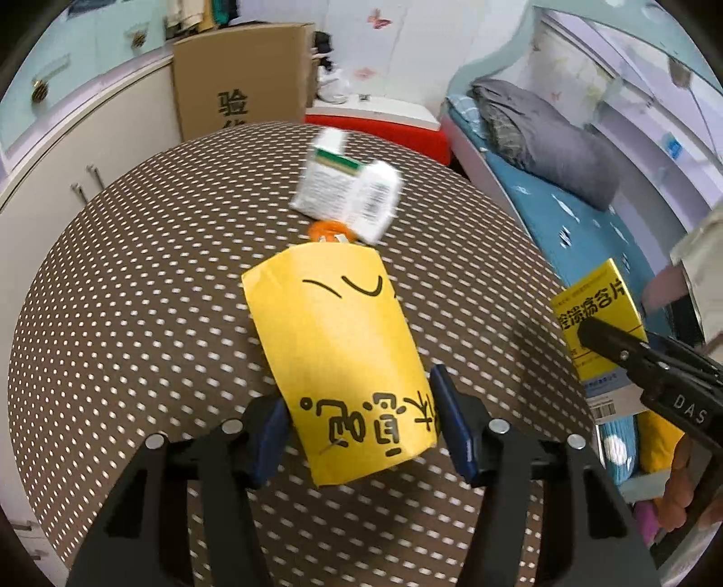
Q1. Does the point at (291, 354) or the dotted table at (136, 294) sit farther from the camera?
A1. the dotted table at (136, 294)

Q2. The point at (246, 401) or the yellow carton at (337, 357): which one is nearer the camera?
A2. the yellow carton at (337, 357)

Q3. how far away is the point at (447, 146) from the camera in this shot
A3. 123.8 centimetres

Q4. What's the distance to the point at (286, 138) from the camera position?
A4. 27.7 centimetres

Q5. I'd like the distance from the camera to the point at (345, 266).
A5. 10.6 centimetres

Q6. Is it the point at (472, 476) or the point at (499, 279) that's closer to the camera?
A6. the point at (472, 476)

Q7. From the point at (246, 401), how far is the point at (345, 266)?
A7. 9.4 centimetres

